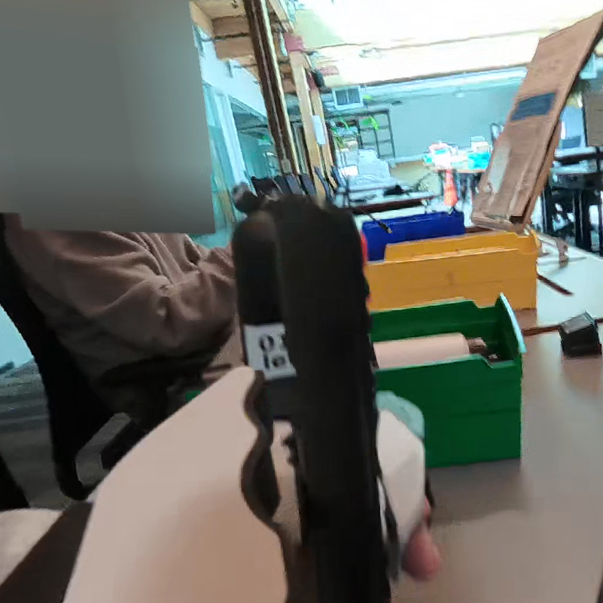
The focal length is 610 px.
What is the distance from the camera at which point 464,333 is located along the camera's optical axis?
2.172 feet

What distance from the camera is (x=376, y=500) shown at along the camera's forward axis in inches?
6.79

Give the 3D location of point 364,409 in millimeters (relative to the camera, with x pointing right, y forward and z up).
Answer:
(18, 165, -31)

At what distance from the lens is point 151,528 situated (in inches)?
3.46

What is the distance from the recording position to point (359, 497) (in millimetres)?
171

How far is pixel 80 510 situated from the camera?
0.308ft

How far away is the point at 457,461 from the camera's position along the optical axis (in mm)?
494

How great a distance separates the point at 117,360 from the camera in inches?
48.58

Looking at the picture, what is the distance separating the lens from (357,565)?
175 millimetres

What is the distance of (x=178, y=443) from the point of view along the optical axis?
0.348 ft
